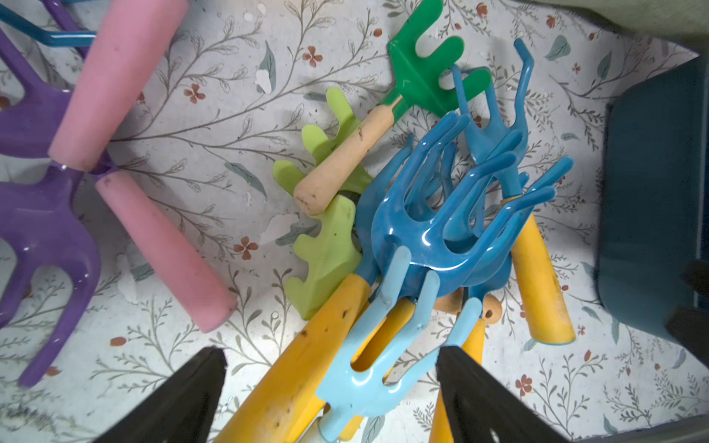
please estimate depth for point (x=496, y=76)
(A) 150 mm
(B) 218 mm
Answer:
(B) 218 mm
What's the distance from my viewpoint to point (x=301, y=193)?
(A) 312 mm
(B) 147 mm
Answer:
(B) 147 mm
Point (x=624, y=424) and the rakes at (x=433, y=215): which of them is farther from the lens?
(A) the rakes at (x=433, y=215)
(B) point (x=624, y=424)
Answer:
(B) point (x=624, y=424)
